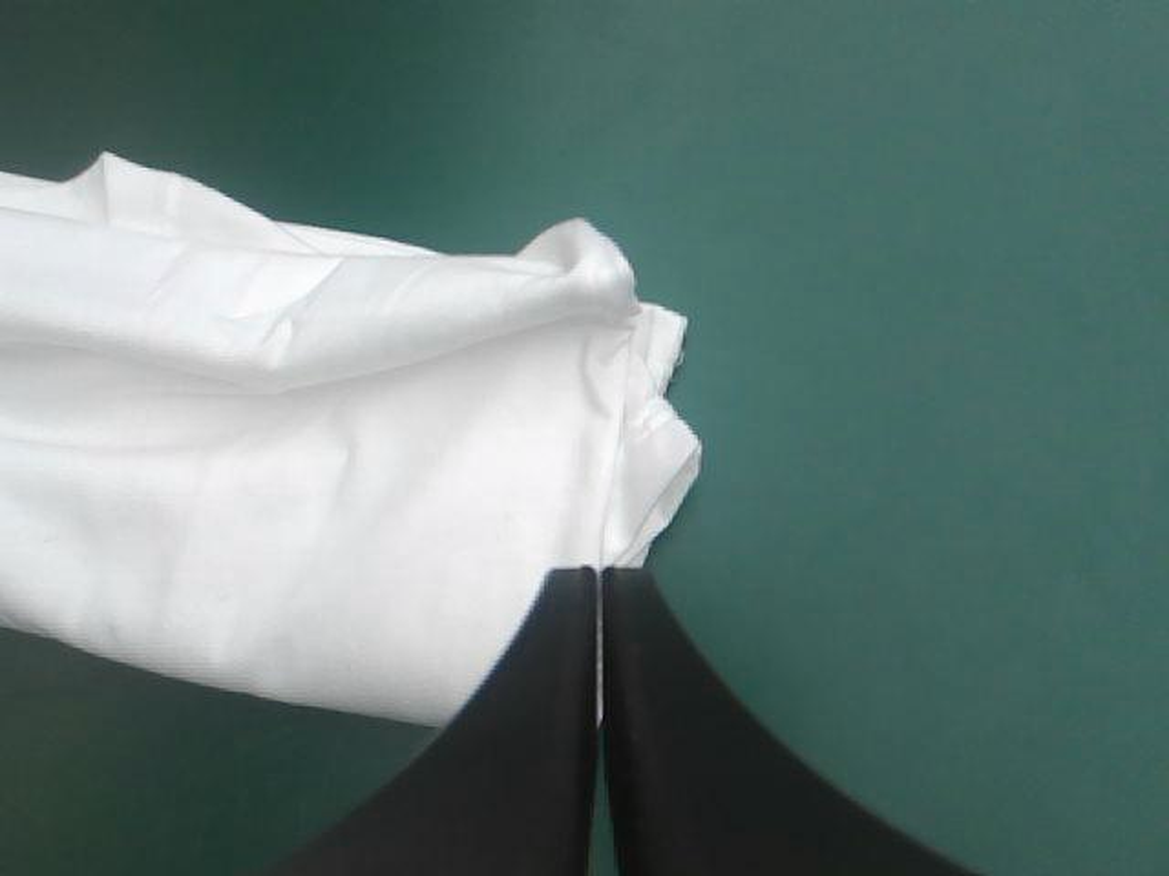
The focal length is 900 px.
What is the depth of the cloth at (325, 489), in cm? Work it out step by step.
Real span ≈ 15.4 cm
Endpoints: (297, 700), (360, 236)
Apparent span = sqrt((360 - 297)^2 + (700 - 236)^2) = 468 px
Distance from the camera = focal length * real span / apparent span = 900 * 15.4 / 468 = 29.6 cm
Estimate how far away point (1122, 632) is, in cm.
27.0
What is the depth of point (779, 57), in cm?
33.7
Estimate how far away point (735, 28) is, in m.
0.342
